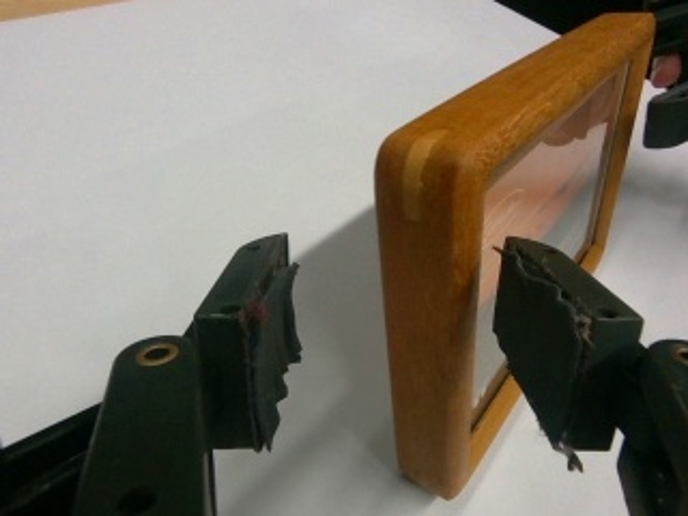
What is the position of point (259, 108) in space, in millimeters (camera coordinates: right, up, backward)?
(-51, 91, -283)

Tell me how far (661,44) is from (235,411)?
26.8cm

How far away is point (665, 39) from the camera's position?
8.93 inches

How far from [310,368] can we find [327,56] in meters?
0.254

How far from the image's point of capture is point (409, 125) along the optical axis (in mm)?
96

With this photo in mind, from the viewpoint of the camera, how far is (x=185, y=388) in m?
0.061

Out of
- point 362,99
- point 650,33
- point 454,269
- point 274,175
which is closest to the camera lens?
point 454,269

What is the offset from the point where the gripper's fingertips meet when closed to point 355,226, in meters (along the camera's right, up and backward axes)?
(-0.006, 0.022, -0.123)

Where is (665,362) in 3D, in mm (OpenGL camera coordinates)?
(42, -14, -59)

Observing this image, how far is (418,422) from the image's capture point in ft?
0.432

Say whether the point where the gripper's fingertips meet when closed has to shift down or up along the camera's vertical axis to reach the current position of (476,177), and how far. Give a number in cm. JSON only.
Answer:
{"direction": "up", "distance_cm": 2.2}

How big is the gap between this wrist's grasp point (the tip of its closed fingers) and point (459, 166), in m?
0.036

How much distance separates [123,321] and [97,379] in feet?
0.078

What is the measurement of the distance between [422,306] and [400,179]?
0.031 m

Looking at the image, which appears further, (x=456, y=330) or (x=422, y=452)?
(x=422, y=452)

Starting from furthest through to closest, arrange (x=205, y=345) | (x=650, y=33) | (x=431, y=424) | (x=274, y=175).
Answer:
(x=274, y=175), (x=650, y=33), (x=431, y=424), (x=205, y=345)

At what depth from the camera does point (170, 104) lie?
26.7 cm

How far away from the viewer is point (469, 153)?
0.086m

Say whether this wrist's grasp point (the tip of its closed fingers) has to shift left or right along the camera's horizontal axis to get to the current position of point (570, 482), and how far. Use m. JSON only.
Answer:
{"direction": "right", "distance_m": 0.073}

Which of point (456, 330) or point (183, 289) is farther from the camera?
point (183, 289)

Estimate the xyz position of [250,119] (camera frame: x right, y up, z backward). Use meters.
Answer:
(-0.055, 0.082, -0.275)

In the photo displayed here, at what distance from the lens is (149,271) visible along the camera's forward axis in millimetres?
192

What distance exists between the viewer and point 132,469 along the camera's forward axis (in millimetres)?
49

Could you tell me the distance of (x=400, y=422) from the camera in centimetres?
13.7

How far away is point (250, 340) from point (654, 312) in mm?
245

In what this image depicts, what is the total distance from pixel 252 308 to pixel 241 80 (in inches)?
10.16

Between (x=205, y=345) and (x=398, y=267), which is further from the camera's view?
(x=398, y=267)
